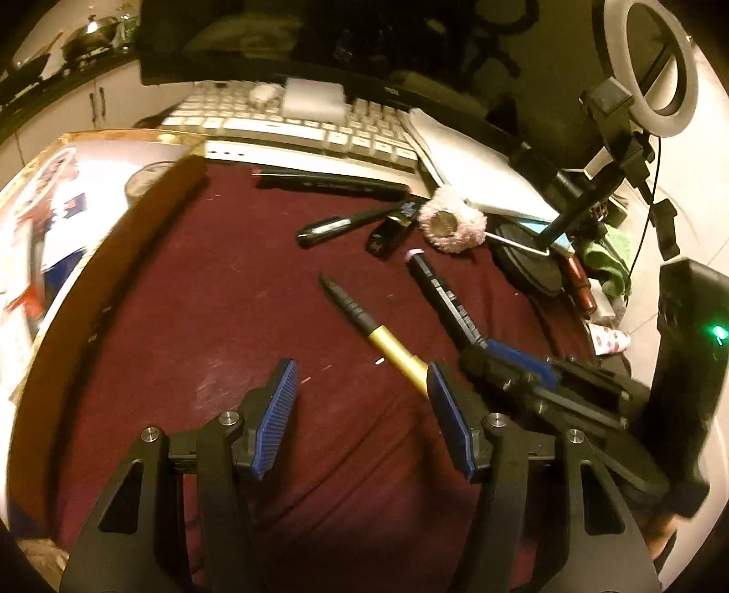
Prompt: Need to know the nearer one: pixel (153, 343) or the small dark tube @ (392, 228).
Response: Pixel (153, 343), I think.

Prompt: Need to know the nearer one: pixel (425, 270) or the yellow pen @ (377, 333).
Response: The yellow pen @ (377, 333), I think.

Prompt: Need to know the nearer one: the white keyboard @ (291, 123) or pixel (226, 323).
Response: Pixel (226, 323), I think.

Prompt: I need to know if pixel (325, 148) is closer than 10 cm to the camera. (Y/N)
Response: N.

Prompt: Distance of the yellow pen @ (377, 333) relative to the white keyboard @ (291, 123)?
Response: Close to 9.0 in.

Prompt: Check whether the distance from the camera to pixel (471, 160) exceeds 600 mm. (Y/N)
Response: N.

